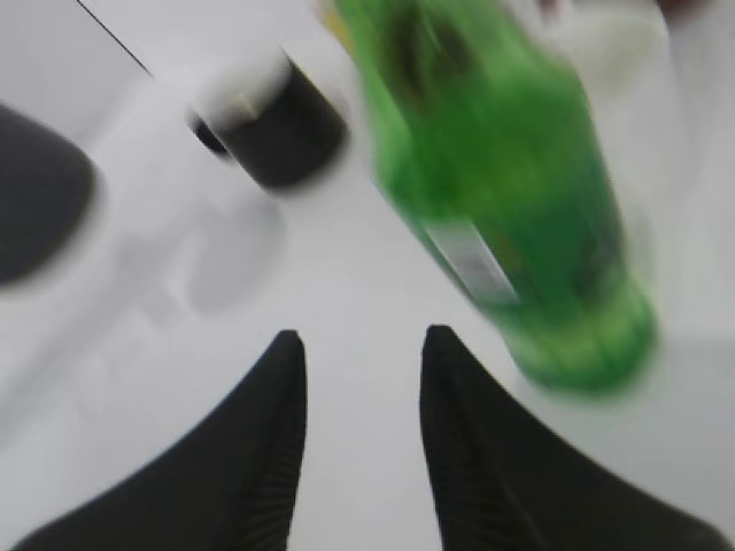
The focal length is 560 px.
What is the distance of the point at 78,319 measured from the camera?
1.213 feet

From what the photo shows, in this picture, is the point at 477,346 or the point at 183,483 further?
the point at 477,346

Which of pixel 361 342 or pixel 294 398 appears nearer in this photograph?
pixel 294 398

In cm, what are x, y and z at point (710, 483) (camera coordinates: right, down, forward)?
(10.1, 6.8, 16.8)

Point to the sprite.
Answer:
(518, 207)

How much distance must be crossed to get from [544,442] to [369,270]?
0.636 feet

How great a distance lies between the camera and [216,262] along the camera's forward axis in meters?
0.33

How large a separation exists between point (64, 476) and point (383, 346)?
0.649 ft

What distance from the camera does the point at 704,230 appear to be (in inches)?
8.11

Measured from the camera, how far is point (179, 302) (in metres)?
0.33

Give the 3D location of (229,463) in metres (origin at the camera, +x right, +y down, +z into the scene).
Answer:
(-0.018, 0.027, 0.072)

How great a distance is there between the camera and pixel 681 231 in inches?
8.25

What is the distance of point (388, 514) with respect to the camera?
0.21m

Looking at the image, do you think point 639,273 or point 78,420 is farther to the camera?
point 78,420

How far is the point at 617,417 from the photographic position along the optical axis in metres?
0.19

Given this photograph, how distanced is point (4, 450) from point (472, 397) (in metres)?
0.36

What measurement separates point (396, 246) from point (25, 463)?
252 mm

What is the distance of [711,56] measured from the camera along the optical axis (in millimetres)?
241
